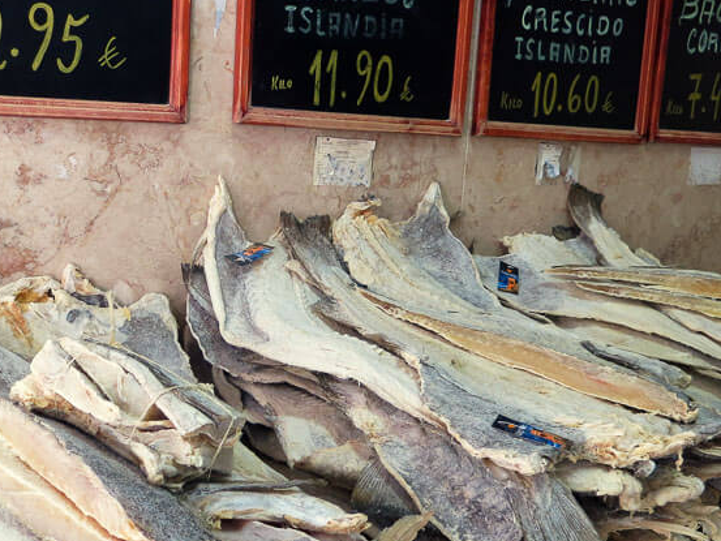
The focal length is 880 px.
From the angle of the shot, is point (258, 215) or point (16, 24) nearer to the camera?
point (16, 24)

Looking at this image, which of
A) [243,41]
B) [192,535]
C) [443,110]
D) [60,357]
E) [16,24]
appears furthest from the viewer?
[443,110]

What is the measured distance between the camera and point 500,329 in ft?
5.49

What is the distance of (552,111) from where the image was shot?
247cm

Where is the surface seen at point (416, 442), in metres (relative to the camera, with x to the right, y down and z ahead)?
(0.08, 0.26, 1.32)

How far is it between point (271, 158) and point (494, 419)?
0.96 meters

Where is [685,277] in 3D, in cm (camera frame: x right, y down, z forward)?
(71, 2, 202)

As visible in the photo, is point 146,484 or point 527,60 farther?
point 527,60

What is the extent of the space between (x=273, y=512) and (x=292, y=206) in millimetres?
1116

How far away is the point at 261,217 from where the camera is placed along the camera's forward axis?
2029 millimetres

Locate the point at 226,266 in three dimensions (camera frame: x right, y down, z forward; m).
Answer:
(-0.27, -0.01, 1.76)

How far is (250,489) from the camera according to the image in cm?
111

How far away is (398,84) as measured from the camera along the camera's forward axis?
2.16m

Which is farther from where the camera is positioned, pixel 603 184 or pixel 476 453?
pixel 603 184

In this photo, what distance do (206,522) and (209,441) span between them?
98 mm

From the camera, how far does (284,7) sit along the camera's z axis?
1.94 m

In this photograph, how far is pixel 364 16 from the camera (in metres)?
2.07

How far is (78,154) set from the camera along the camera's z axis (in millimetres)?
1737

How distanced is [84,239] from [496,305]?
33.9 inches

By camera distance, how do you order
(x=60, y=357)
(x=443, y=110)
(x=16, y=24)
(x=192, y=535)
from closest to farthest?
(x=192, y=535)
(x=60, y=357)
(x=16, y=24)
(x=443, y=110)

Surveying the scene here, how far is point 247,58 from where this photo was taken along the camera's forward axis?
190 centimetres

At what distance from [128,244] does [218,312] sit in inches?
14.2

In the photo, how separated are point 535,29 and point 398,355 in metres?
1.27
